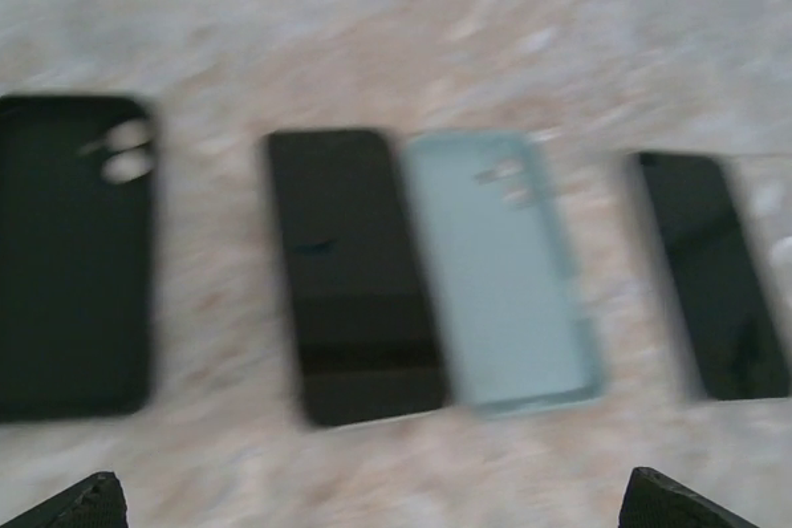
[INFO] the light blue case at (516, 325) sideways distance from gripper (millimetres; positive means left): -70
[INFO] the matte black phone case at (53, 332) sideways distance from gripper (millimetres; use signs: + is left): 126
[INFO] TCP to the light blue case at (516, 325) along tool axis (millimetres): 151
